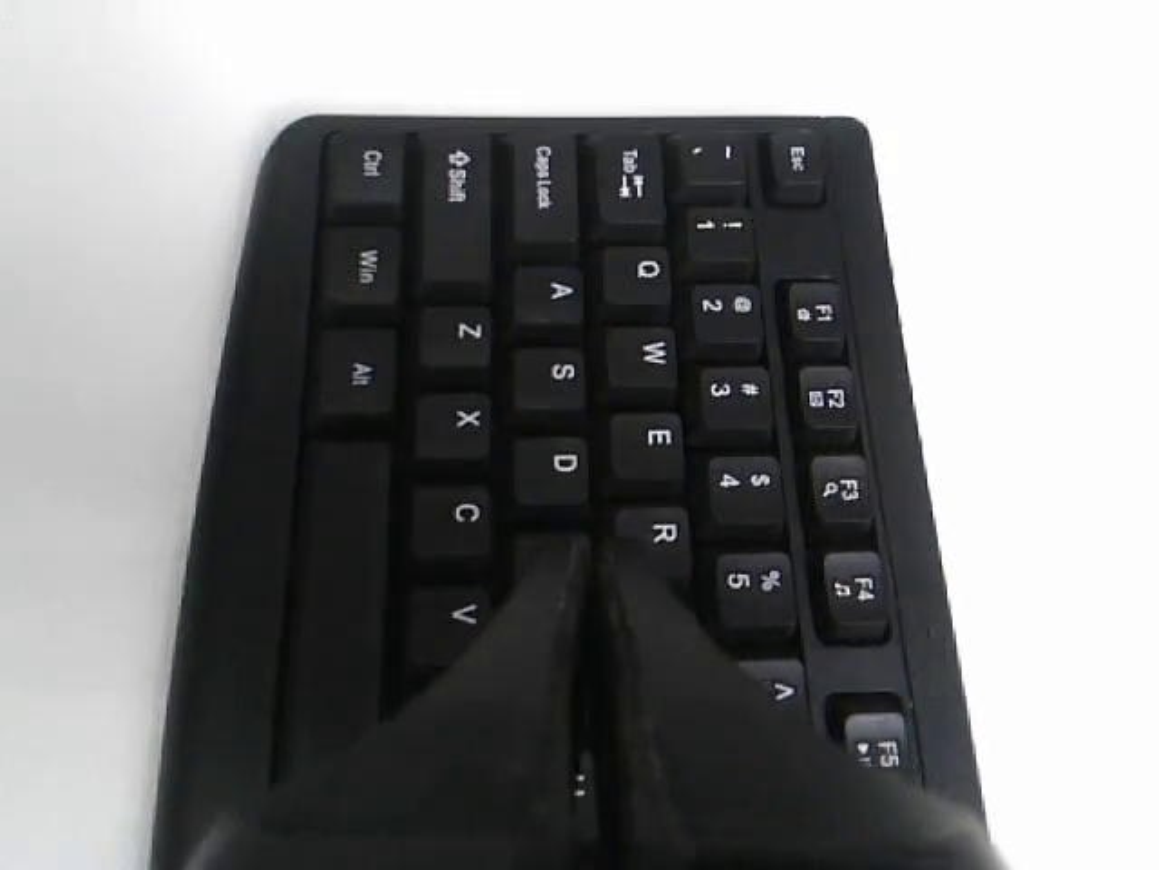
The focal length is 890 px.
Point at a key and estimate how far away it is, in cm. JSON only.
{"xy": [457, 158], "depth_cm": 19.7}
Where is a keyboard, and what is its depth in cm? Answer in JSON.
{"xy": [513, 334], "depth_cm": 18.5}
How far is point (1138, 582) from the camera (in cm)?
20.1
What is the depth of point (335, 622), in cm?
16.3
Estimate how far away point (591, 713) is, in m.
0.107
